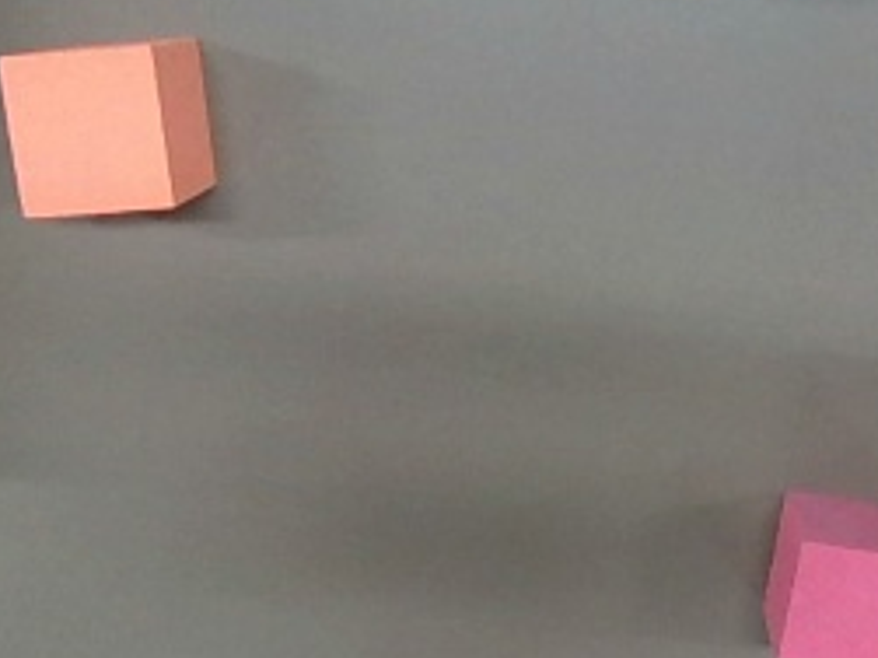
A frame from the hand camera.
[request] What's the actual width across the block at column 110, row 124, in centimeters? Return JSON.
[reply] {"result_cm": 7.5}
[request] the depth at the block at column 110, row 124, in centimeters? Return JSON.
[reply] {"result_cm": 51.2}
